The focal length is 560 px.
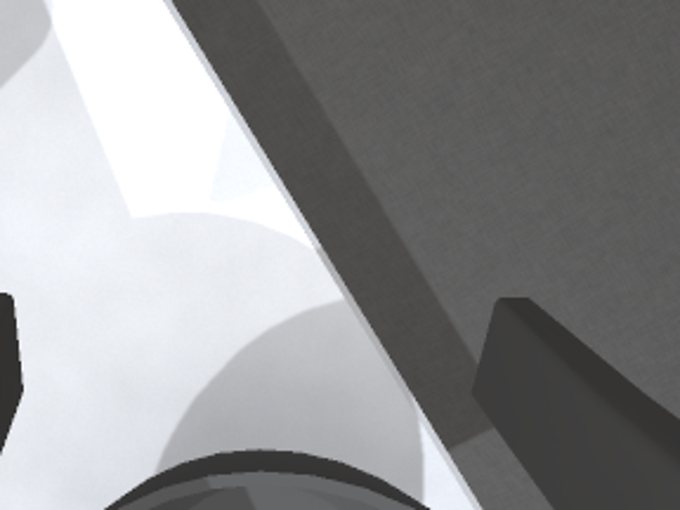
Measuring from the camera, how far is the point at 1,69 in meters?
0.133

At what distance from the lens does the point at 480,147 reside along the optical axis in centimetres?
110.1

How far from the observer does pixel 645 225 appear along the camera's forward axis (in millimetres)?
1182

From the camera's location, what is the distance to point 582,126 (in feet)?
3.688

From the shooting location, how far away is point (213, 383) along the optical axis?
0.533 feet

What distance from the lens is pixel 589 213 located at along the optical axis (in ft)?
3.808

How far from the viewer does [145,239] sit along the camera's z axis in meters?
0.150
